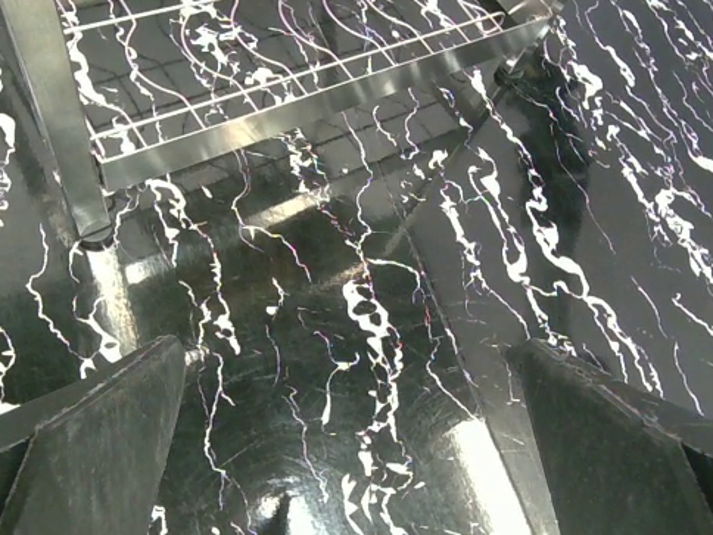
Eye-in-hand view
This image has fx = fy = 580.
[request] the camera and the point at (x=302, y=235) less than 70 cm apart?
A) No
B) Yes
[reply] B
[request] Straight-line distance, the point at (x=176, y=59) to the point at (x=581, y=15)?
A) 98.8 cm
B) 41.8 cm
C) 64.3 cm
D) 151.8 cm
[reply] B
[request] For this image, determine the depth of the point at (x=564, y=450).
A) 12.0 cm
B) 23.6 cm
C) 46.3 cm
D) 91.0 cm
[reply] A
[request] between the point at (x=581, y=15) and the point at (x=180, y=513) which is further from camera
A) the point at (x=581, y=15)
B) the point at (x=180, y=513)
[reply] A
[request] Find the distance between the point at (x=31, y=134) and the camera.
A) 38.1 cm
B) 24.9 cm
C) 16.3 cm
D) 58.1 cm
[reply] A
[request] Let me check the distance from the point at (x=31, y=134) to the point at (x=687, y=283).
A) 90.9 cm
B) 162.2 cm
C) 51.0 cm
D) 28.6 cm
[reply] C
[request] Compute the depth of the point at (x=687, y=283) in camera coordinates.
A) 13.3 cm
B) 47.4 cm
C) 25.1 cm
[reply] B
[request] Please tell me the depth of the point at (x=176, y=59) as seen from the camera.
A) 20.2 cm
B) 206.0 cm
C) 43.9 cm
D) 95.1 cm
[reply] C
